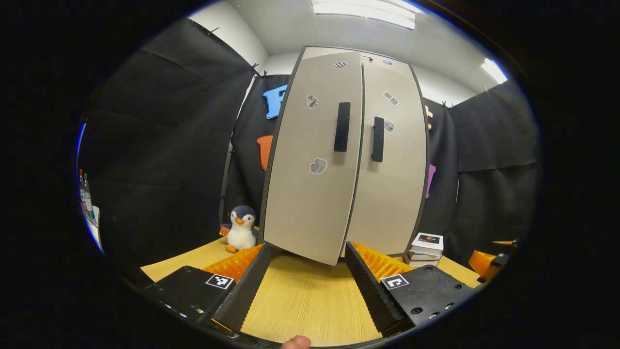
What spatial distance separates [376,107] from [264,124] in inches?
36.50

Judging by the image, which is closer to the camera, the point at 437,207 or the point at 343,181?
the point at 343,181

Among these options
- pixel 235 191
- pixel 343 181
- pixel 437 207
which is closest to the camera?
pixel 343 181

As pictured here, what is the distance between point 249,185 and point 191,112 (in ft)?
2.240

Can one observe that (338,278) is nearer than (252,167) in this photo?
Yes

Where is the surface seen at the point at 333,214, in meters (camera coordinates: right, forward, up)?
(0.050, 0.311, -0.088)

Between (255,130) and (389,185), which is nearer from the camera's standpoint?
(389,185)

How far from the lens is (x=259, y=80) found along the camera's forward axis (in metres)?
1.099

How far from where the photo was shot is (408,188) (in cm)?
32.6

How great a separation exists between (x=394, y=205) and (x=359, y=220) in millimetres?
98

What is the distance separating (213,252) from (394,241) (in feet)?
2.088

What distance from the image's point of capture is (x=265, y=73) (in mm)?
1120

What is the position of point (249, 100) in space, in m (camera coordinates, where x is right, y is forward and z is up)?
(-0.494, 1.074, 0.729)

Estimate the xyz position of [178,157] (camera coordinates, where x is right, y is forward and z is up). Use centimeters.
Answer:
(-72.4, 63.0, 12.6)

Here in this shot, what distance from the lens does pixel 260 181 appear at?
3.326 feet

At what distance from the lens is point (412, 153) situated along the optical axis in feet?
1.079

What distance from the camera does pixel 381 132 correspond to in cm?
31.8

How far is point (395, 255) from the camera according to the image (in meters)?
0.316

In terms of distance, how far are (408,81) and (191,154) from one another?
3.615 feet

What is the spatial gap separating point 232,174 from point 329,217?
3.124 feet

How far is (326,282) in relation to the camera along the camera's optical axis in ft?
1.310

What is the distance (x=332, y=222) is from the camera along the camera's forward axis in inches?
12.16

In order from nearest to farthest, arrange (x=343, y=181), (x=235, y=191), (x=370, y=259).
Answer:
(x=370, y=259), (x=343, y=181), (x=235, y=191)
